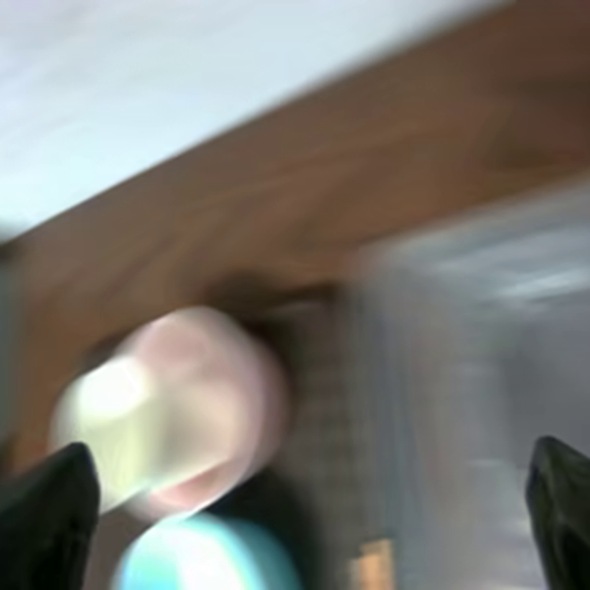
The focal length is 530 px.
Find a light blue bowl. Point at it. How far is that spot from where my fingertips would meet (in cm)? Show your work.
Where the fingertips would meet: pixel (300, 488), depth ≈ 9.5 cm
Light blue bowl: pixel (202, 551), depth ≈ 31.1 cm
Ahead = object depth - fingertip depth = 31.1 - 9.5 = 21.6 cm
Right of the fingertips ≈ -5.8 cm
Down from the fingertips ≈ 11.7 cm
Total distance = √(ahead² + right² + down²) = √(21.6² + (-5.8)² + 11.7²) = 25.2 cm
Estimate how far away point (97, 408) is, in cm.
31.0
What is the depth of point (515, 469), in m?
0.253
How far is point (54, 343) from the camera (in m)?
0.498
